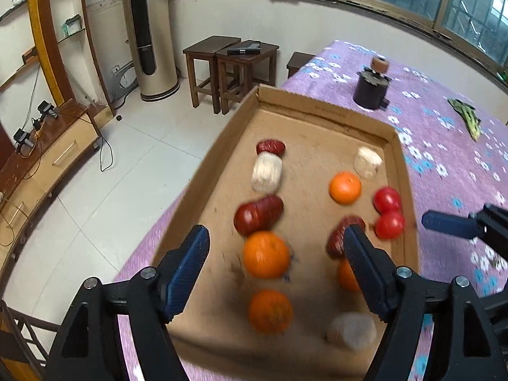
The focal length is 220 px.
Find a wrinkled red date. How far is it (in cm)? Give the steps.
Position in the image: (273, 146)
Endpoints: (256, 146), (285, 149)
Size in the image = √((285 − 256)² + (149 − 146)²) = 29 px
True size ≈ 3.2 cm
Distance = focal length × true size ÷ size in the image = 220 × 3.2 ÷ 29 = 24.3 cm
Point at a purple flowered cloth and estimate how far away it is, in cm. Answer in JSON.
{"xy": [457, 174], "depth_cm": 27.9}
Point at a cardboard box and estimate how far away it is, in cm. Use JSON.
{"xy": [212, 334], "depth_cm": 12.9}
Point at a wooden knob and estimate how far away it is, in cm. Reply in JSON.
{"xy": [379, 65], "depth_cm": 32.0}
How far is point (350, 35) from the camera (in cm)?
110.9
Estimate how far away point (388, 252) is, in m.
0.19
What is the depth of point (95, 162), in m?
1.14
